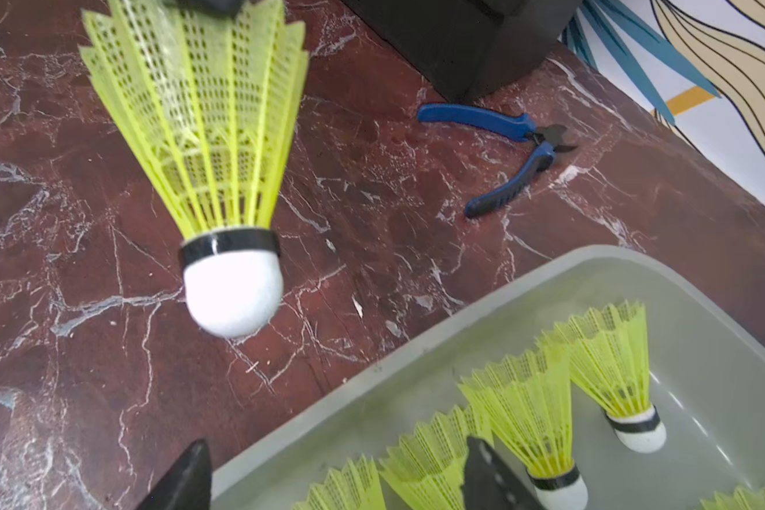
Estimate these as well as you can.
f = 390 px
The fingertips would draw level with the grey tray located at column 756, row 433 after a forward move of 3.9 inches.
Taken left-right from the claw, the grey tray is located 9.8 inches right.
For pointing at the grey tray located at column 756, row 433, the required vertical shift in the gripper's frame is down.
